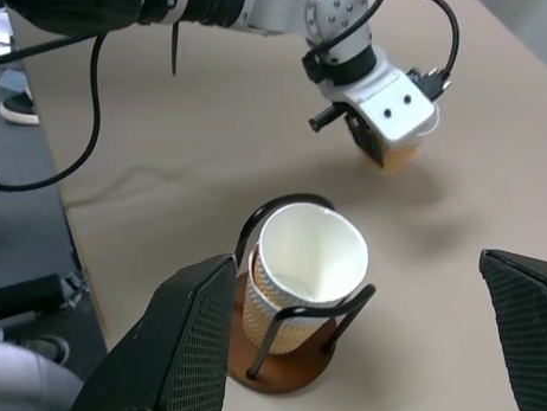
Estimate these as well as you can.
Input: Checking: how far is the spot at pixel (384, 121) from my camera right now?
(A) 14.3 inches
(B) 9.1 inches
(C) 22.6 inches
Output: A
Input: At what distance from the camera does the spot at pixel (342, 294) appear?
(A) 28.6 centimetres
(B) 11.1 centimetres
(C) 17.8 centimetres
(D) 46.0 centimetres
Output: A
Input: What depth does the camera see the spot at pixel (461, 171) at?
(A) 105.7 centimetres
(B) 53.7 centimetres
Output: B
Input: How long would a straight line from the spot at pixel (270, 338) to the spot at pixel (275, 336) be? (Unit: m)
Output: 0.014 metres
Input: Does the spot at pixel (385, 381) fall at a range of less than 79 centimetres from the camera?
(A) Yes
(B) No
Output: A
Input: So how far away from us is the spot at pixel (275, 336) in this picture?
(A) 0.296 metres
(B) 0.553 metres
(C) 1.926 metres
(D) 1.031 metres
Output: A
